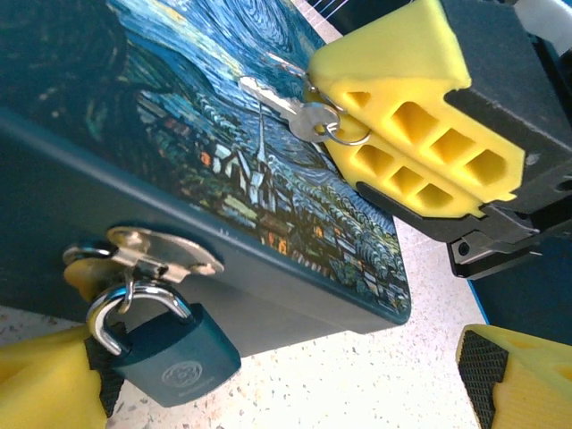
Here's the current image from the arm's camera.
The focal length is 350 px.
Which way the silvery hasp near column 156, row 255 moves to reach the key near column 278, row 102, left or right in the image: right.
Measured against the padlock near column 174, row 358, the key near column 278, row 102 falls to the right in the image.
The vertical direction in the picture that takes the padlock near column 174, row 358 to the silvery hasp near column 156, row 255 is up.
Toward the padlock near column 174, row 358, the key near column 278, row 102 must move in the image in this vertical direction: down.
